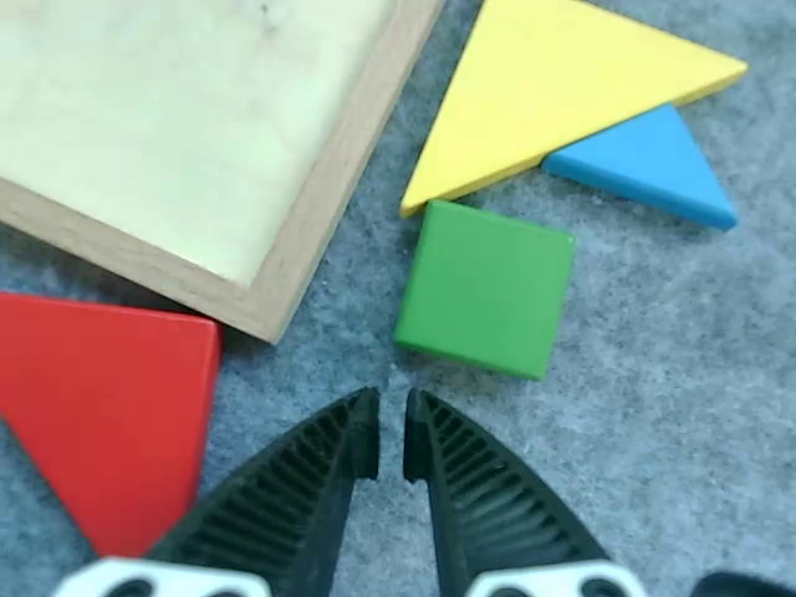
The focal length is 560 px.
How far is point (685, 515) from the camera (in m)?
0.133
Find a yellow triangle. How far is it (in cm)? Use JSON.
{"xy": [560, 81], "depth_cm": 13.5}
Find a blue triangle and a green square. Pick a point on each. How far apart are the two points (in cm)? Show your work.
Blue triangle: at (647, 163), depth ≈ 13.3 cm
Green square: at (485, 290), depth ≈ 12.5 cm
Gap across the image ≈ 4.9 cm
Depth gap = 13.3 − 12.5 = 0.8 cm
Straight-line distance = √(gap across the image² + depth gap²) = √(4.9² + 0.8²) = 5.0 cm
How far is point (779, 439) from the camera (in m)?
0.136
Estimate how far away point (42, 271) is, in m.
0.130
